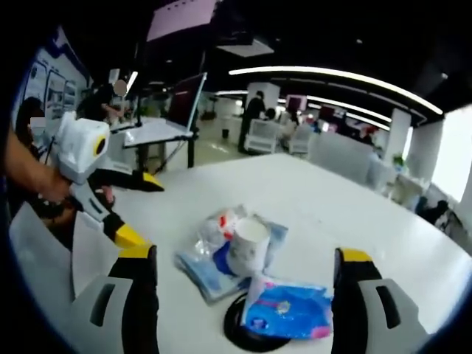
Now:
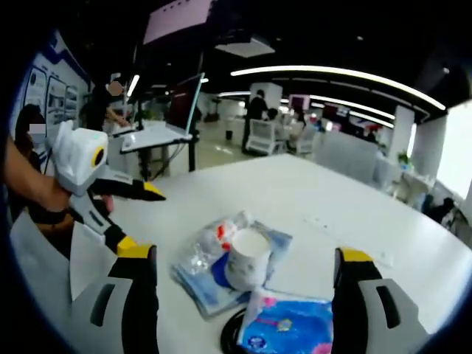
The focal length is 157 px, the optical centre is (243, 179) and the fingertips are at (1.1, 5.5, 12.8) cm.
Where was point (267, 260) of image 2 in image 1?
[266, 248]
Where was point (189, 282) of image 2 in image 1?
[193, 268]
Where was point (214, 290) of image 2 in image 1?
[217, 277]
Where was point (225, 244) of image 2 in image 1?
[226, 233]
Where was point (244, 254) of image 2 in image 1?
[246, 238]
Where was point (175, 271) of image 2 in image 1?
[179, 258]
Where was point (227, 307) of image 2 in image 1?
[229, 293]
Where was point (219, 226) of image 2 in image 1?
[221, 216]
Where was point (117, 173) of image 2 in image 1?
[116, 164]
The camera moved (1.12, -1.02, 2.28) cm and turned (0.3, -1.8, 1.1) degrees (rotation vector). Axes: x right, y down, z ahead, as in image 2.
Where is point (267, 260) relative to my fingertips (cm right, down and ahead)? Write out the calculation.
Match in image 1: (266, 248)
Lens distortion: too large to triangulate
Depth ≈ 18.6 cm
Right of the camera ≈ 3.2 cm
Down from the camera ≈ 10.8 cm
Offset = (right, down, depth) − fingertips = (3.2, 10.8, 18.6) − (1.1, 5.5, 12.8) = (2.1, 5.3, 5.8) cm
Between the fingers? no
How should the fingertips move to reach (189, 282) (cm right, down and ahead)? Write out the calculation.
Match in image 1: (193, 268)
Lens distortion: too large to triangulate
Depth ≈ 18.4 cm
Right of the camera ≈ -7.8 cm
Down from the camera ≈ 15.1 cm
Offset = (right, down, depth) − fingertips = (-7.8, 15.1, 18.4) − (1.1, 5.5, 12.8) = (-8.9, 9.6, 5.6) cm
Between the fingers? no
